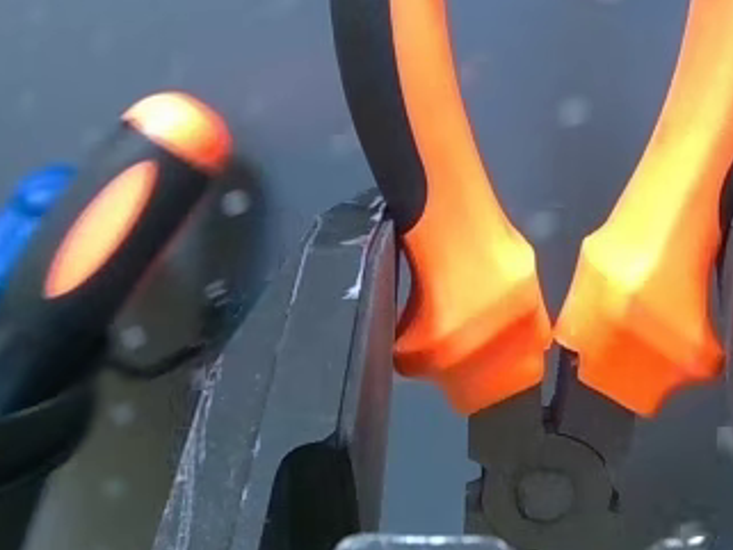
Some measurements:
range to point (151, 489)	27.3 centimetres
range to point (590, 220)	17.7 centimetres
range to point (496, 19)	17.6 centimetres
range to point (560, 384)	13.3 centimetres
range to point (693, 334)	12.6 centimetres
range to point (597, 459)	13.9 centimetres
